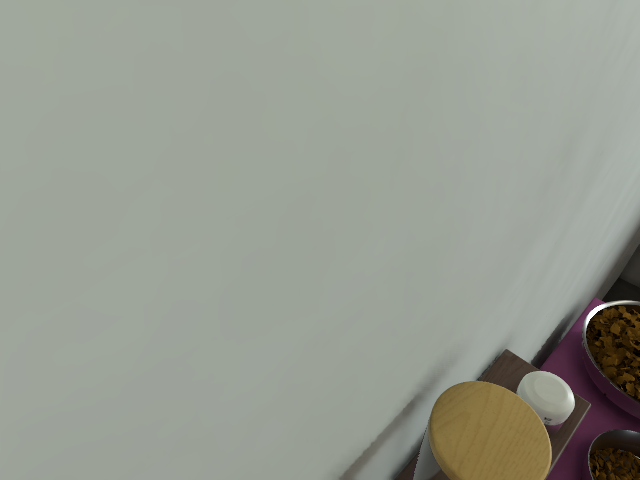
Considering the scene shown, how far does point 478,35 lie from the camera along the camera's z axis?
0.620ft

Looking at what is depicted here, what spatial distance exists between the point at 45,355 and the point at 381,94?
0.130 meters

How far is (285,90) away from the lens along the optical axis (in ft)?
0.421

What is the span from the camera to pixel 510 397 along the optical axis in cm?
41.2

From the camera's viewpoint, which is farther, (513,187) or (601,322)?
(601,322)

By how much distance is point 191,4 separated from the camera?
9.8 cm

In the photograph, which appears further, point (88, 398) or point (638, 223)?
point (638, 223)

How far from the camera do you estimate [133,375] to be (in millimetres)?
140

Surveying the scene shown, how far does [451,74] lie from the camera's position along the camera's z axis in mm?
189

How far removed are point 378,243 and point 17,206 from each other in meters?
0.152

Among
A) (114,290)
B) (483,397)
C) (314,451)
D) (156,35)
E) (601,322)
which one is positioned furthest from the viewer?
(601,322)

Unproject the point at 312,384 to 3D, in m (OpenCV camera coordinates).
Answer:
(-0.004, 0.076, 0.240)

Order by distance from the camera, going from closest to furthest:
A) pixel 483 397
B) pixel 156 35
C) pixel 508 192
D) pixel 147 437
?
pixel 156 35 < pixel 147 437 < pixel 508 192 < pixel 483 397

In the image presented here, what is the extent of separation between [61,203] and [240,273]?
0.065 meters

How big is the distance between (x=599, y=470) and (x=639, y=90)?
0.825 m

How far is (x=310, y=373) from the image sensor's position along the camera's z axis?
23.2 centimetres

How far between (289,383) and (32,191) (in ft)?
0.512

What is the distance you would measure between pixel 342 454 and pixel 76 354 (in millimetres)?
270

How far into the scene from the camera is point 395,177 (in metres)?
0.197

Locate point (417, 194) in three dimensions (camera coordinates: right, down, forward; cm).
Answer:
(4.7, -2.2, 22.0)

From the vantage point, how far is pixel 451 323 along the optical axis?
15.17 inches

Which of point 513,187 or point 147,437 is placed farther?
point 513,187

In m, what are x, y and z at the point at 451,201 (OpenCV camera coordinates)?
(0.074, -0.022, 0.255)
